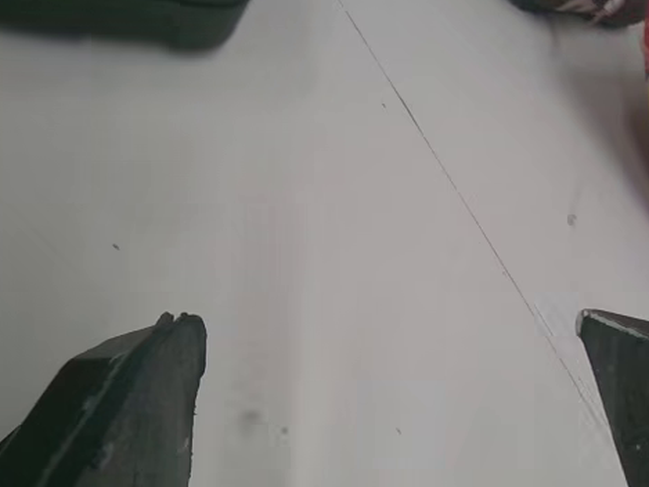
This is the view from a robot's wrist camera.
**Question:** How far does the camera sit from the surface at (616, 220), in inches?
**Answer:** 12.6 inches

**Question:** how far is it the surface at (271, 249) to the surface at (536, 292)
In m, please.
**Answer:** 0.136 meters

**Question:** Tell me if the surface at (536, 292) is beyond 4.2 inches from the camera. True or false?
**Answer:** true

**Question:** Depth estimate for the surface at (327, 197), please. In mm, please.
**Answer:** 236 millimeters

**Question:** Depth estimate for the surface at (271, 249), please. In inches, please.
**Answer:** 8.3 inches

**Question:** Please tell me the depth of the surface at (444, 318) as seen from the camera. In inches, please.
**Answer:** 9.0 inches

